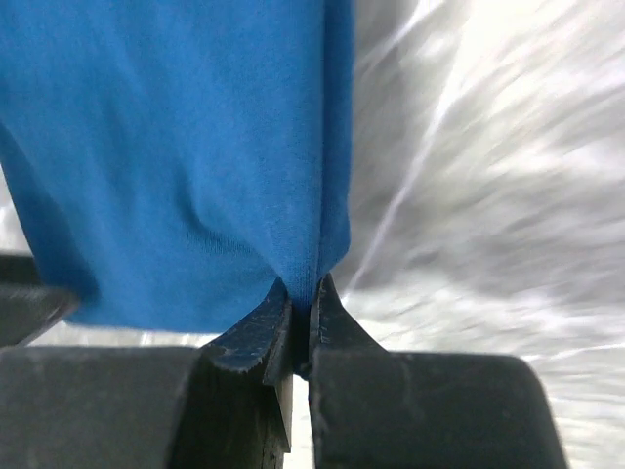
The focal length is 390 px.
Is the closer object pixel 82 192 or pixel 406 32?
pixel 406 32

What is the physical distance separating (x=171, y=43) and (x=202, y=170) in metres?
0.05

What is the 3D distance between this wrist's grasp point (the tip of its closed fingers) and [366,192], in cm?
4.6

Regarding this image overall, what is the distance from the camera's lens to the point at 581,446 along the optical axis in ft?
0.56

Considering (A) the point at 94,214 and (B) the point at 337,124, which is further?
(A) the point at 94,214

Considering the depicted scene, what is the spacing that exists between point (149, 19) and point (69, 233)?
0.426ft

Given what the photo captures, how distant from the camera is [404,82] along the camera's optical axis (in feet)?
0.47

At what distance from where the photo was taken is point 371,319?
0.610 feet

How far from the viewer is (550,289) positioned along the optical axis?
0.15m

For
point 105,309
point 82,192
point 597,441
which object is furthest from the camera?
point 105,309

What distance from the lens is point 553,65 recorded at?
12.6 cm

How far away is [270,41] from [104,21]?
83 mm

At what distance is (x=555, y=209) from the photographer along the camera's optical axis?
0.14 m

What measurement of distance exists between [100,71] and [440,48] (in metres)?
0.15

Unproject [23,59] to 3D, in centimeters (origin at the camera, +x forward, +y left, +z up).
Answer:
(18.2, 14.2, 8.3)

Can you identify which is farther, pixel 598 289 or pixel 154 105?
pixel 154 105

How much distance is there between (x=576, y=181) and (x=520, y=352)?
7.6cm

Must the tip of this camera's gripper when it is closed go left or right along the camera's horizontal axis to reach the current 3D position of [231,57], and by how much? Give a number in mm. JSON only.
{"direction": "left", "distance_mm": 28}

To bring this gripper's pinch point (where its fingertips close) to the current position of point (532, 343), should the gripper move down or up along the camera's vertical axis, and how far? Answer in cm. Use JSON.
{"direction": "down", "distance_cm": 2.8}

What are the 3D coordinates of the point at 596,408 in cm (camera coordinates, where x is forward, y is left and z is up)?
(16.1, -11.7, -7.5)

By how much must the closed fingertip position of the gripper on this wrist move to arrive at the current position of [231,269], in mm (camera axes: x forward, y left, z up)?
(34, 37, 1)

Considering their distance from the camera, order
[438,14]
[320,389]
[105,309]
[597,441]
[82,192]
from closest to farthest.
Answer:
[320,389] → [438,14] → [597,441] → [82,192] → [105,309]

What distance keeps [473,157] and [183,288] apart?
0.15 metres

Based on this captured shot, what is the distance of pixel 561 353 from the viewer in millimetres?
158

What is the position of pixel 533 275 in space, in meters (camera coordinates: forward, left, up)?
(0.152, -0.085, -0.017)

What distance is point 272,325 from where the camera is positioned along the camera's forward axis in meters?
0.09

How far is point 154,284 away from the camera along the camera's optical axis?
0.20m
